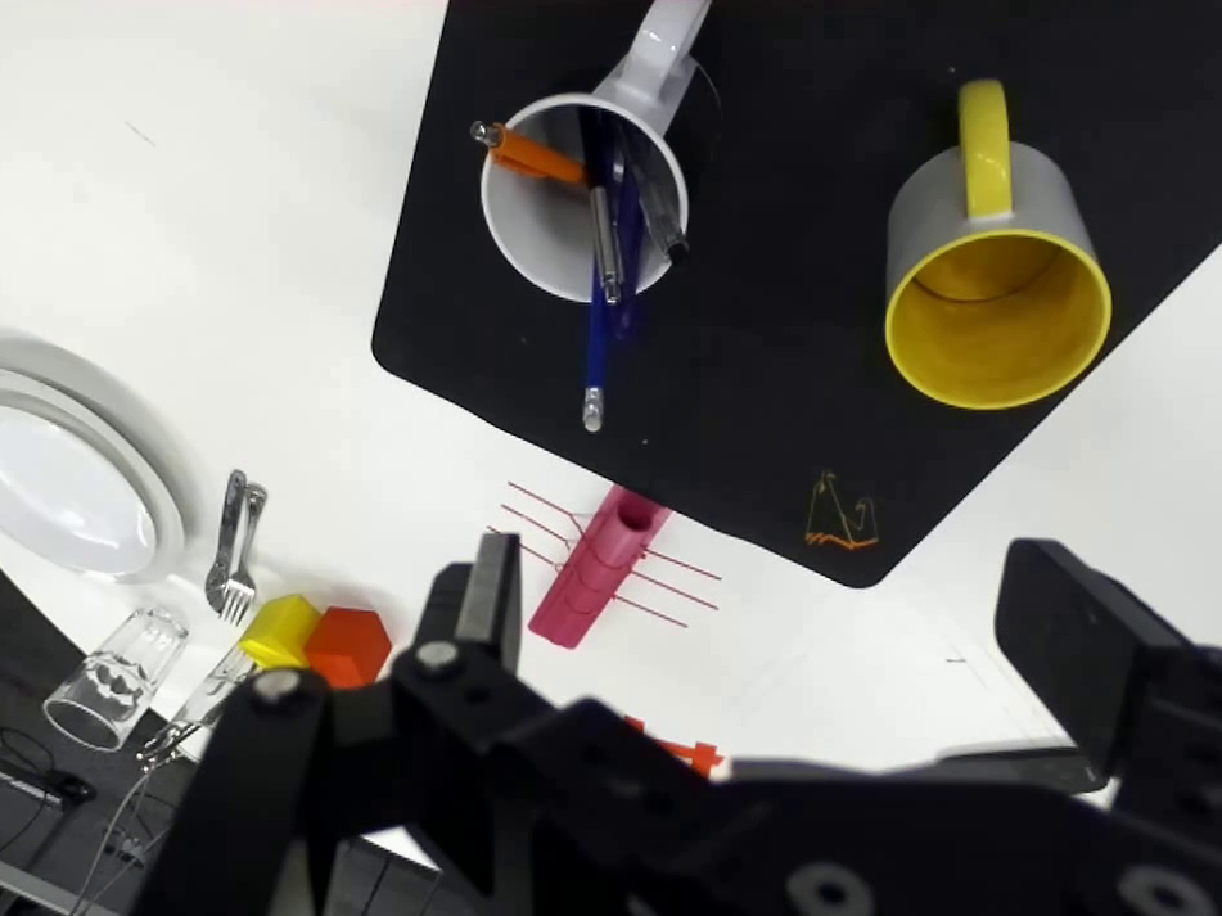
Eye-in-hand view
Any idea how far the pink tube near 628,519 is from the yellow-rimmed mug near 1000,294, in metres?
0.275 m
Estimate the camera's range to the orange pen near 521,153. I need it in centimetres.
37.9 cm
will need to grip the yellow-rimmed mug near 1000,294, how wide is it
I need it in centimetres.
7.7 cm
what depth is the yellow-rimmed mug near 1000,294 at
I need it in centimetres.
44.6 cm
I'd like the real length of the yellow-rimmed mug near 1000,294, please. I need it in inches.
4.7 in
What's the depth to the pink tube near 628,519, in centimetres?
62.4 cm
